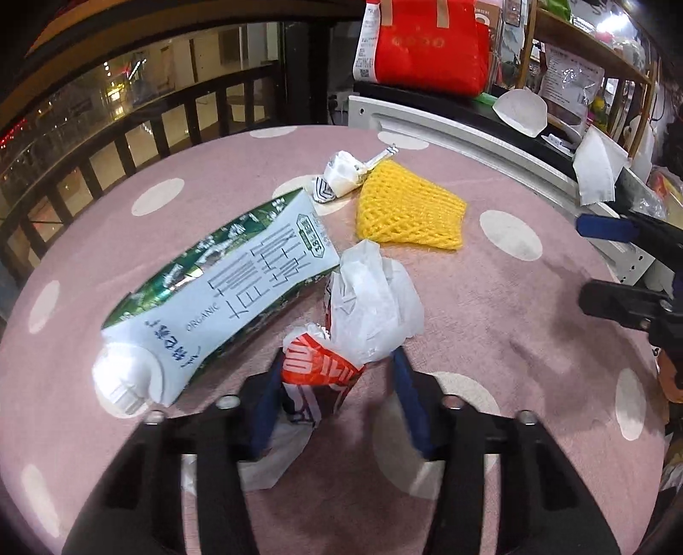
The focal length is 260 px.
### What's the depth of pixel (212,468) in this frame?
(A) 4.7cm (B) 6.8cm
A

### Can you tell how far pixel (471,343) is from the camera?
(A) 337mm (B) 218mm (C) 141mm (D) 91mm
C

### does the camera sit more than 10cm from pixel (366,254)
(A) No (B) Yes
B

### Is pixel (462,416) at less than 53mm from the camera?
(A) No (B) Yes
A

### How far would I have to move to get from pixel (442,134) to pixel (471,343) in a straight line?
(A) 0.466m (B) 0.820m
A

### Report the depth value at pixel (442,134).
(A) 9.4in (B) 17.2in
B

